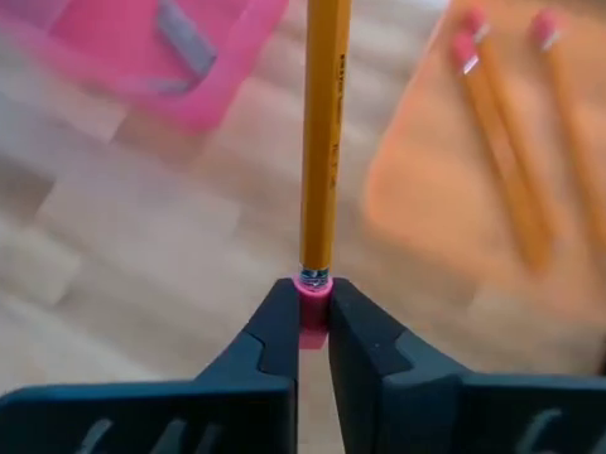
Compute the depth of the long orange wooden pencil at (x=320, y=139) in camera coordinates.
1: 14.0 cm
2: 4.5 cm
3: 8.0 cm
3
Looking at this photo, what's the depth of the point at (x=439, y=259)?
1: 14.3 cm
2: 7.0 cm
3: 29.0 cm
3
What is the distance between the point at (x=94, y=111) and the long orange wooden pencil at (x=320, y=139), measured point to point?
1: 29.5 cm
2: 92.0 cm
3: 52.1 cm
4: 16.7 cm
1
